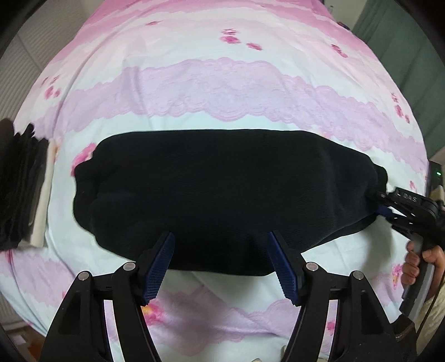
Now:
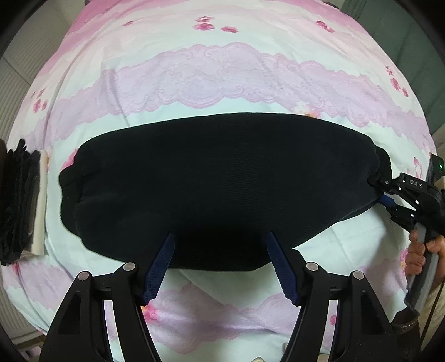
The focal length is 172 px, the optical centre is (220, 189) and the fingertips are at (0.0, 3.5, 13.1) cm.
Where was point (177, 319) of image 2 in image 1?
[184, 321]
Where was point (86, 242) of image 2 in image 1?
[100, 240]
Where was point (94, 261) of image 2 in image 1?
[105, 259]
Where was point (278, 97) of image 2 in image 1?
[295, 118]
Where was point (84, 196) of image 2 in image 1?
[100, 193]
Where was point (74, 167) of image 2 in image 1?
[92, 162]
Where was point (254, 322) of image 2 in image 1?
[259, 326]
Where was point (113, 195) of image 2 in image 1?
[129, 194]
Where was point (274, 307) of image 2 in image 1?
[279, 311]
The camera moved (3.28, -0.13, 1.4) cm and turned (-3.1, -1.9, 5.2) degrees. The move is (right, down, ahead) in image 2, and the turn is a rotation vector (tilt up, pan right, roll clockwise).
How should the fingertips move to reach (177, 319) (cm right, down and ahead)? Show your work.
Same point in image 1: (184, 321)
Lens distortion: too large to triangulate
Depth ≈ 18.9 cm
Right of the camera ≈ -6.2 cm
Down from the camera ≈ 18.6 cm
From the fingertips = (right, down, depth) - fingertips = (-6.2, 18.6, 18.9) - (0.0, 3.5, 13.1) = (-6.2, 15.1, 5.8) cm
Between the fingers? no
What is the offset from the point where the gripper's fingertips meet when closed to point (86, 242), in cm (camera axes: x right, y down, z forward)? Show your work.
Same point in image 1: (100, 240)
Lens distortion: too large to triangulate
Depth ≈ 15.7 cm
Right of the camera ≈ -16.6 cm
Down from the camera ≈ 6.6 cm
From the fingertips = (right, down, depth) - fingertips = (-16.6, 6.6, 15.7) - (0.0, 3.5, 13.1) = (-16.6, 3.1, 2.6) cm
Between the fingers? no
